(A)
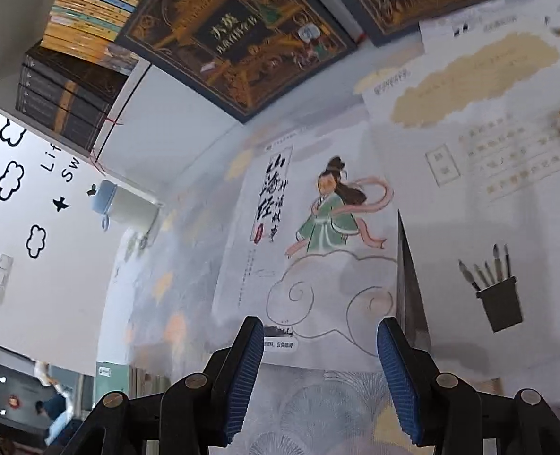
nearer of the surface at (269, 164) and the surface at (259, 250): The surface at (259, 250)
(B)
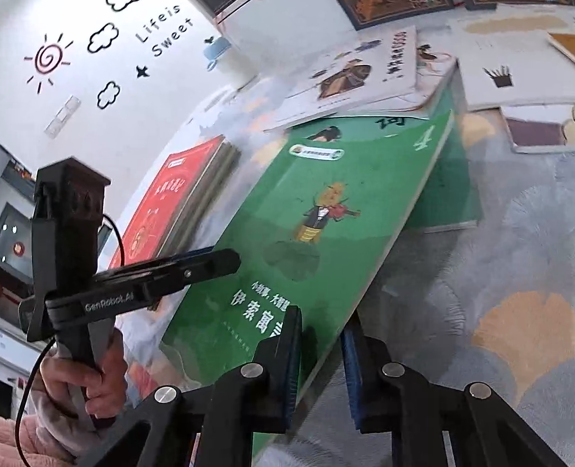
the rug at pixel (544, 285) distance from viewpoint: 3.4 inches
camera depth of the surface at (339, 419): 4.7 inches
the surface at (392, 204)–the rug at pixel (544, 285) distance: 3.4 inches
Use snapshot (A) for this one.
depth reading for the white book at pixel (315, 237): 7.4 inches
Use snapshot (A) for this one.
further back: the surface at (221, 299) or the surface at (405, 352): The surface at (221, 299)
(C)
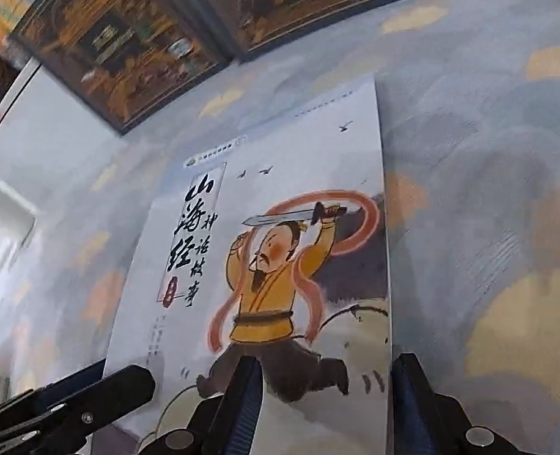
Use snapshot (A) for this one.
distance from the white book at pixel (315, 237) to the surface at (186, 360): 7.0 inches
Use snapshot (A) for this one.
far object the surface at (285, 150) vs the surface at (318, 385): The surface at (285, 150)
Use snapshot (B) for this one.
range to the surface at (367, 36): 14.9 inches
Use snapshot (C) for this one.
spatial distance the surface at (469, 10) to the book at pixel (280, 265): 9.5 inches
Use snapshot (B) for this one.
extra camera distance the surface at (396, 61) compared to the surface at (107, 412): 2.8 inches
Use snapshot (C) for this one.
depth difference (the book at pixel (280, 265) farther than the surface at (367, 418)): 2.1 inches
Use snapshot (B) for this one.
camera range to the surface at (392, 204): 5.2 inches
